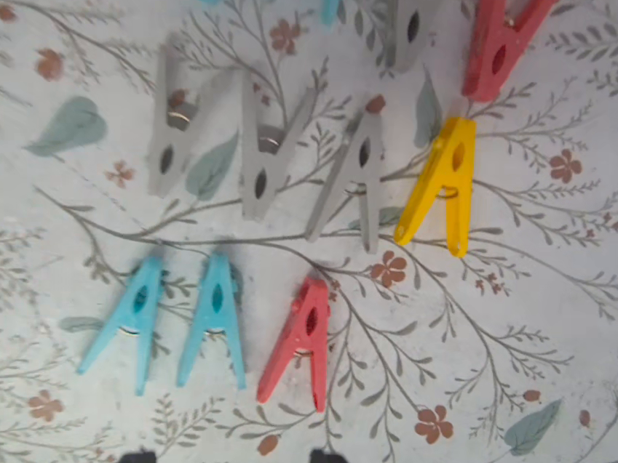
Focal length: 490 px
1. Out of the surface at x=330, y=211 and the surface at x=571, y=291, which one is the farther away?
surface at x=571, y=291
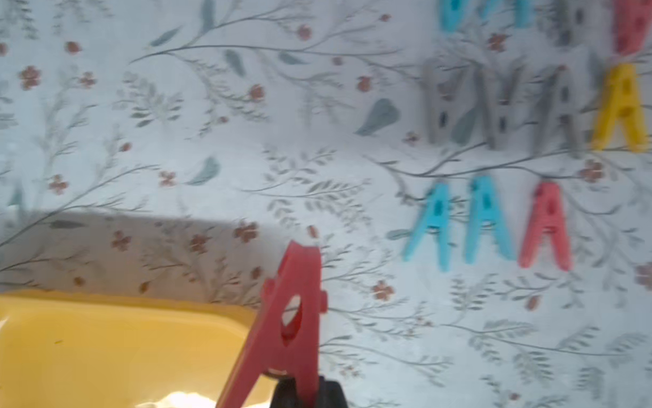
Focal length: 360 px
2. Out of the surface at x=297, y=264 and the surface at x=273, y=168, which one is the farther away?
surface at x=273, y=168
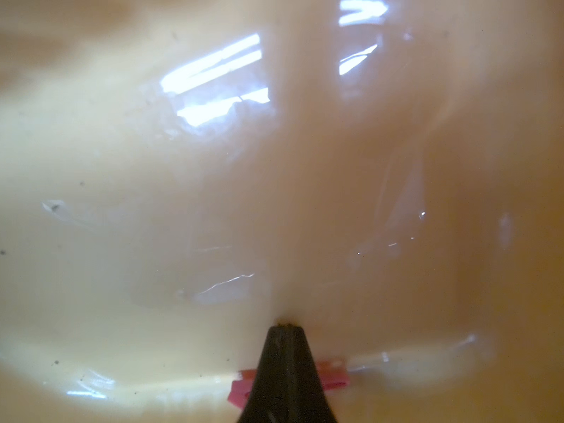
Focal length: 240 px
3. Out of the surface at x=208, y=408 and the surface at x=453, y=76, which one is the farther away?
surface at x=208, y=408
